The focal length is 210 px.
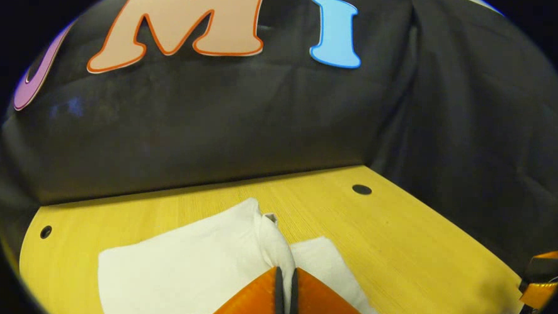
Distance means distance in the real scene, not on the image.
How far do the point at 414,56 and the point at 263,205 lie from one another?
0.824 meters

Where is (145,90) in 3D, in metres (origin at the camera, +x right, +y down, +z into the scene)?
(-0.241, -0.147, 0.292)

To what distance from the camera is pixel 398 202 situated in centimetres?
43.2

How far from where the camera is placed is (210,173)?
1.371 feet

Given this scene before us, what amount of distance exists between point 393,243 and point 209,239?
0.323 metres

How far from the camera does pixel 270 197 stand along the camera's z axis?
1.409 ft

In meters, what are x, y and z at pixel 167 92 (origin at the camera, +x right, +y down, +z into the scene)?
(-0.204, -0.142, 0.315)

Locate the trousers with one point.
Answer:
(266, 238)

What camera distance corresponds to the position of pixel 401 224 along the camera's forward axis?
34.9 centimetres

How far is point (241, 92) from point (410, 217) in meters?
0.483

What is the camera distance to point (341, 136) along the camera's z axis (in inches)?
21.80

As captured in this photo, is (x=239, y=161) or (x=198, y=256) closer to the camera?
(x=198, y=256)

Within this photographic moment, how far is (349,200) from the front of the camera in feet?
1.439

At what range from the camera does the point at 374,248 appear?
284 millimetres

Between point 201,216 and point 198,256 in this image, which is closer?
point 198,256

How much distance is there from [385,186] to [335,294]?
0.508m

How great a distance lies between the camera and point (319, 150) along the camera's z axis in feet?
1.759
